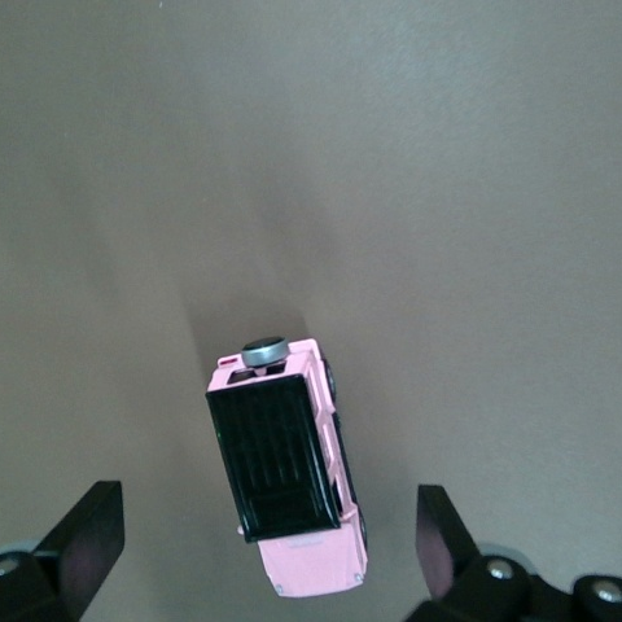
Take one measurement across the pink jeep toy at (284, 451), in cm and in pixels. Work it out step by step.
Real size ≈ 11.3 cm
Edge pixels: (258, 341), (319, 593)
Size in the image = √((319 - 258)² + (593 - 341)²) = 259 px
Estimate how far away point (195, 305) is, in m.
0.256
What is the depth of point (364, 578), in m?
0.267
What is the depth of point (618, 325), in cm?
23.9
